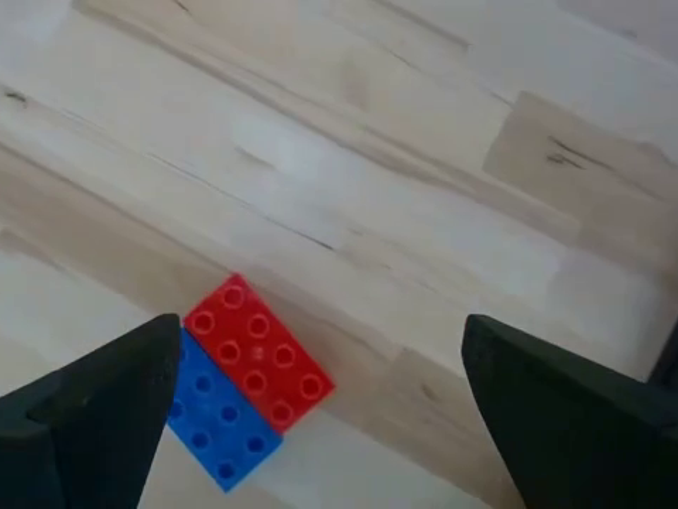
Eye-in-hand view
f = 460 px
The blue block @ (229, 439): left or right of the hand?
Answer: Left!
How far must the end effector move forward until its tips are level with the red block @ (233, 324) (cm)? Roughly is fine.
Answer: Still 7 cm.
left or right of the gripper, the red block @ (233, 324)?
Answer: Left, judging by the image.
